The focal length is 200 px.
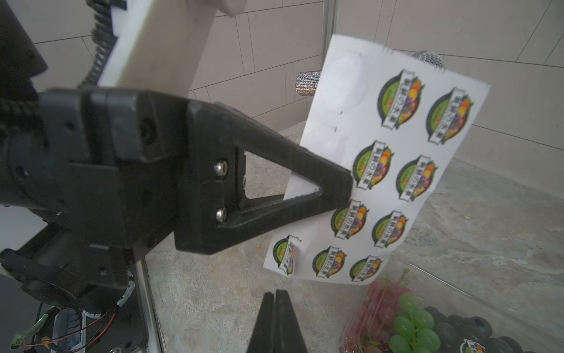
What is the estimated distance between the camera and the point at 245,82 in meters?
0.59

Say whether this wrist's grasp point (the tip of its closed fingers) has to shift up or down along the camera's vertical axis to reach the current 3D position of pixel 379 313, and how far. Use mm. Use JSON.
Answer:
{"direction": "down", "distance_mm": 87}

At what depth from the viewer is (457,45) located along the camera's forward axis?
43.0 cm

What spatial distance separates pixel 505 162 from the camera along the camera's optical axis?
0.44 metres

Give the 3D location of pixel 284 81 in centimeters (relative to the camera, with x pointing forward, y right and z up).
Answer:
(66.0, 3.6, 33.0)

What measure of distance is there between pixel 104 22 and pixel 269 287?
0.32 m

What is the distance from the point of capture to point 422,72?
8.6 centimetres

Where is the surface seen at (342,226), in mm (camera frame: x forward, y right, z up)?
(112, 39, -20)

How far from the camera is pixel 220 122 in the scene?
3.18 inches

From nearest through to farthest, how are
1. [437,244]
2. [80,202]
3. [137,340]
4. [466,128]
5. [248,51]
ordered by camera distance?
[80,202], [466,128], [137,340], [437,244], [248,51]

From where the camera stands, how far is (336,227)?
0.11 meters

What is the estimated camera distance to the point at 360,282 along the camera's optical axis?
0.12 metres

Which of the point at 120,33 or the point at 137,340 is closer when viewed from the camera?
the point at 120,33

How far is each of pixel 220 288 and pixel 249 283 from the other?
48 millimetres

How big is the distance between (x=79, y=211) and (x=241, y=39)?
1.976 feet

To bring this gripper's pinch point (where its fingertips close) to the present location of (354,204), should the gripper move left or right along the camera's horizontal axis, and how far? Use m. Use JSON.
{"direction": "right", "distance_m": 0.044}

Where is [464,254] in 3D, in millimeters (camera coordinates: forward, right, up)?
(328, 318, -103)

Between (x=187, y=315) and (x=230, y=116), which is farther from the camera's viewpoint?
(x=187, y=315)

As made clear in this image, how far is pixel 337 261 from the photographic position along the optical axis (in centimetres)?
12.0

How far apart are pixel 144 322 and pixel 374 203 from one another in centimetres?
35.8

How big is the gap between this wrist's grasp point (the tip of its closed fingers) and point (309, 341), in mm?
223

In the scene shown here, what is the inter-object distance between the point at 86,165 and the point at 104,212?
1.5 centimetres

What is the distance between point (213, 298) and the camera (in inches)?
12.39

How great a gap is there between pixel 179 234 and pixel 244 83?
58.7 centimetres

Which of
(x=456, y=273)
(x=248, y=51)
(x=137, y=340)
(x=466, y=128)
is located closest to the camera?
(x=466, y=128)

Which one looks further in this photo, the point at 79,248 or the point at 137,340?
the point at 137,340

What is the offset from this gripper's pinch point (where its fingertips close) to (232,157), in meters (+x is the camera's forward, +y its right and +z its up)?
(0.001, -0.021, 0.064)
